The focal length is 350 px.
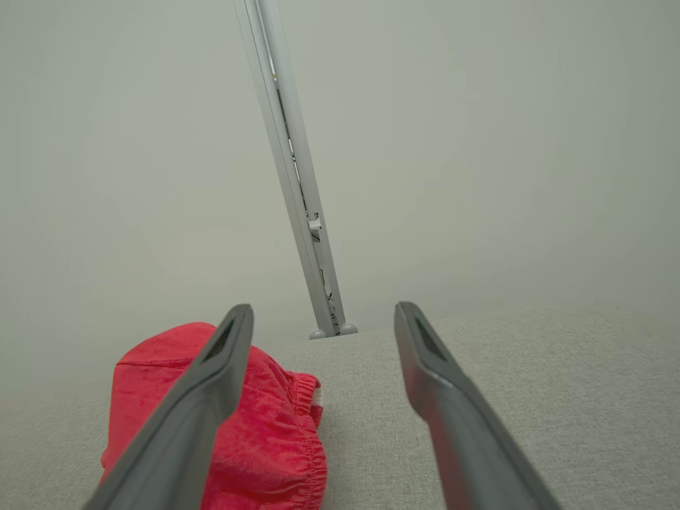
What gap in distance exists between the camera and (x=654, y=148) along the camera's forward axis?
0.671 metres

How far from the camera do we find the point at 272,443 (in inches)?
8.06

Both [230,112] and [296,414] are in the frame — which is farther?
[230,112]

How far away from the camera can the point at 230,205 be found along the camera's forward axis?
72.6 centimetres

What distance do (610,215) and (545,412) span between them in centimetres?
59.0

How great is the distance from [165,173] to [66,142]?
0.700 feet

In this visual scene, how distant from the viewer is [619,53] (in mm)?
638

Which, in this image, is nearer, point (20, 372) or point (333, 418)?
point (333, 418)

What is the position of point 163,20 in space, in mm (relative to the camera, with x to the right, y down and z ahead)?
(-327, -433, 647)

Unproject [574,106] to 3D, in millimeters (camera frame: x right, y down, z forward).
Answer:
(422, -267, 664)

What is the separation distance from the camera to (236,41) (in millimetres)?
658

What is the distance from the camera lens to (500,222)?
0.725m

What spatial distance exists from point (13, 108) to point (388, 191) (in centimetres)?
78.4

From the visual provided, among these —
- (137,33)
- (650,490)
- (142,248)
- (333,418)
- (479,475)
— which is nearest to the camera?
(479,475)

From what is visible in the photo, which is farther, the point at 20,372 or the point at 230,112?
the point at 20,372

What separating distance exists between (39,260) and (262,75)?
65.1cm

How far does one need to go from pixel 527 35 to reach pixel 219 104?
56.8 centimetres

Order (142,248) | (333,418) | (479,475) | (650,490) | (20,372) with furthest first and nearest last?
(20,372)
(142,248)
(333,418)
(650,490)
(479,475)

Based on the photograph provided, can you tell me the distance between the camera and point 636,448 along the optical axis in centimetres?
24.0

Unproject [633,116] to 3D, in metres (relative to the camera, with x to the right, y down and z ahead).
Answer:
(0.530, -0.250, 0.661)

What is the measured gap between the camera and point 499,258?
2.440 feet

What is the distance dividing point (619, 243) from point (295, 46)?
737mm

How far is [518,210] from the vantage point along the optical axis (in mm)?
717
